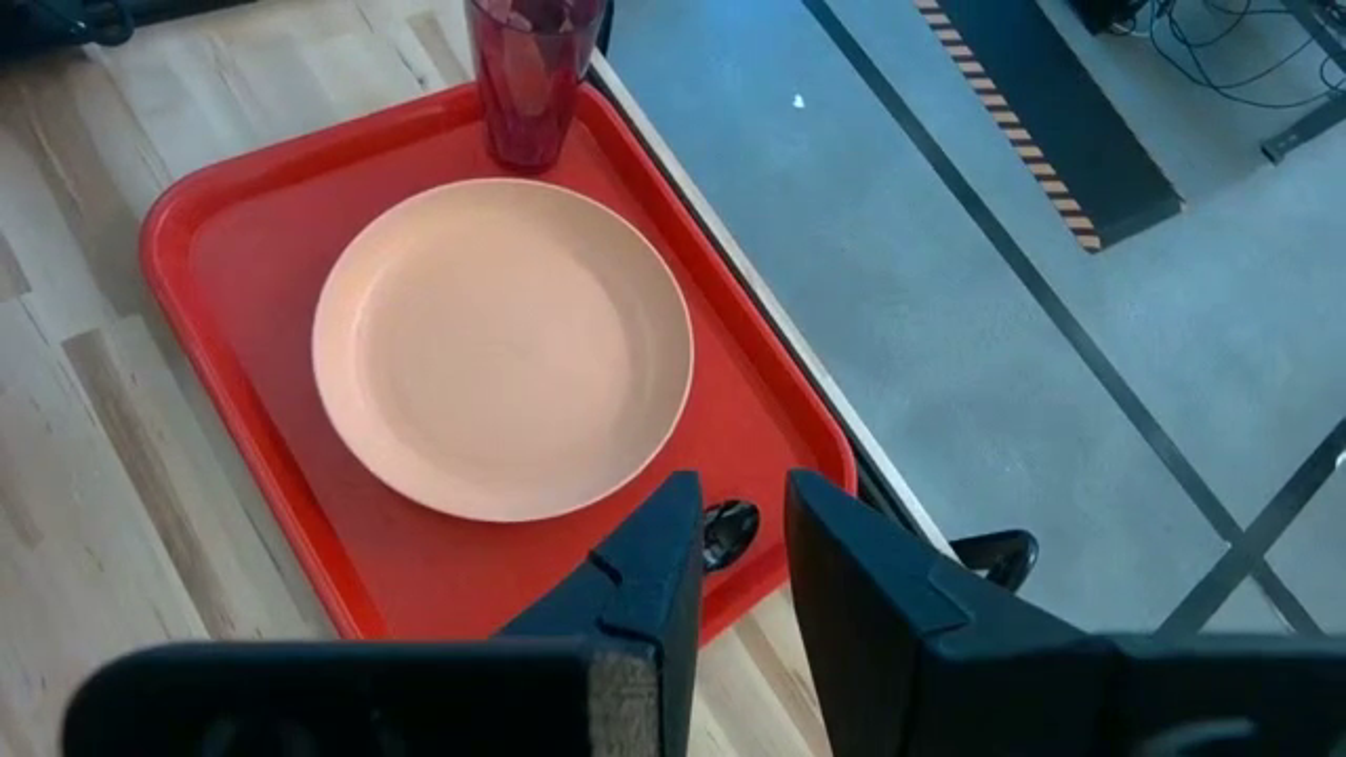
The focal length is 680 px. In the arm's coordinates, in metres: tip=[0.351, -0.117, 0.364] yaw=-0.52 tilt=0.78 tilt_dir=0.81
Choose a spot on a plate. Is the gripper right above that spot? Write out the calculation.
Plate: pixel (501, 324)
Going straight down, the gripper lands at: (571, 620)
Offset right in the picture ≈ -0.065 m
Offset up in the picture ≈ 0.202 m
Picture right, in the arm's axes = (cos(yaw), sin(yaw)) = (cos(-0.52), sin(-0.52)) = (0.868, -0.497)
Picture up, in the arm's axes = (-sin(yaw), cos(yaw)) = (0.497, 0.868)
Move = offset right * picture right + offset up * picture up = -0.065 * (0.868, -0.497) + 0.202 * (0.497, 0.868) = (0.044, 0.208) m
Goal = tip + move = (0.351, -0.117) + (0.044, 0.208) = (0.395, 0.091) m
Length of the move = sqrt(0.044^2 + 0.208^2) = 0.213 m
Lined up (within 0.02 m)? 0.213 >= 0.02, so no
